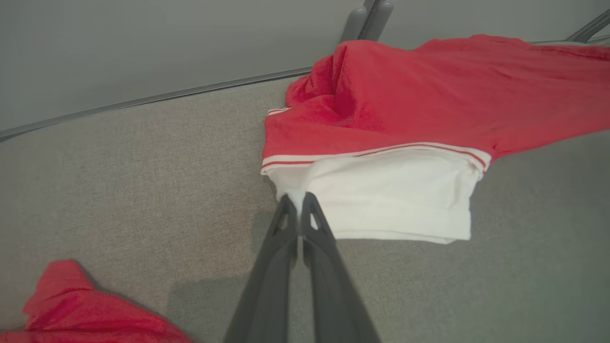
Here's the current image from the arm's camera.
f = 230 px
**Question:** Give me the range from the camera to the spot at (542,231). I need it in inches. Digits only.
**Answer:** 10.7

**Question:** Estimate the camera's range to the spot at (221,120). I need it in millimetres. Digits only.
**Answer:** 243

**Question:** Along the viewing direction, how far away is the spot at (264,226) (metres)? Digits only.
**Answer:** 0.211

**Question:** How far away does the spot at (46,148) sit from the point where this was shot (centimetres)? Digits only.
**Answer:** 20.4

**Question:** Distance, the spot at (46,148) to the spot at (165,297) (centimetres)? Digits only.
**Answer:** 17.9

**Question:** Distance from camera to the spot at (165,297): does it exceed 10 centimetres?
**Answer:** yes

